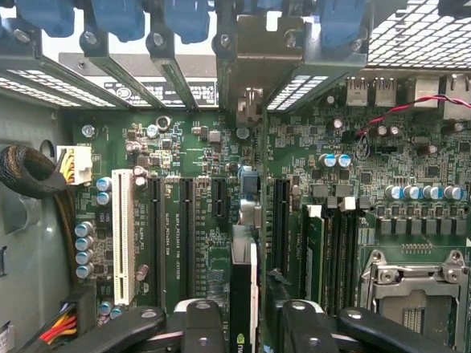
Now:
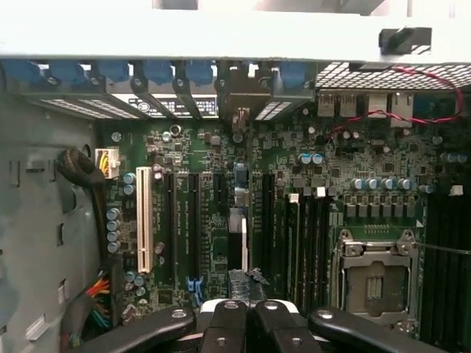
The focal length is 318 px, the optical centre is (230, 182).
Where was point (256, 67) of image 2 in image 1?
[280, 15]
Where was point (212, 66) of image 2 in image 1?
[209, 13]
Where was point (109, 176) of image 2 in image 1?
[76, 181]
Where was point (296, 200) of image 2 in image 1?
[318, 214]
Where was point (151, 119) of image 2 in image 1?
[133, 109]
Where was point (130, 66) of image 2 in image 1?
[77, 11]
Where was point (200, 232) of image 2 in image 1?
[195, 252]
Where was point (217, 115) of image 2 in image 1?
[217, 104]
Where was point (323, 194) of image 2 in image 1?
[353, 206]
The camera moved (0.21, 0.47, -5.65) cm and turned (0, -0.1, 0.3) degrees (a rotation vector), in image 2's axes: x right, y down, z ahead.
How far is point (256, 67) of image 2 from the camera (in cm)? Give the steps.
Same point in image 1: (280, 15)
Lens distortion: small
Corrected for the turn = (280, 15) rotated by (0, 0.1, -0.3) degrees = (280, 15)
Shift in y = 15 − 67 = -52 px
Pixels from centre = 15 − 182 = -167 px
Depth = (focal length × move down − pixels from centre × move ahead) ÷ shift = (318 × 0.47 − (-167) × (-5.65)) ÷ (-52) = (149.46 − 943.55) ÷ (-52) = -794.09 ÷ (-52) = 15.3 cm
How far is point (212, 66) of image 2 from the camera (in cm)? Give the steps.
Same point in image 1: (209, 13)
Lens distortion: small
Corrected for the turn = (209, 13) rotated by (0, 0.1, -0.3) degrees = (209, 13)
Shift in y = 13 − 66 = -53 px
Pixels from centre = 13 − 182 = -169 px
Depth = (focal length × move down − pixels from centre × move ahead) ÷ shift = (318 × 0.47 − (-169) × (-5.65)) ÷ (-53) = (149.46 − 954.85) ÷ (-53) = -805.39 ÷ (-53) = 15.2 cm
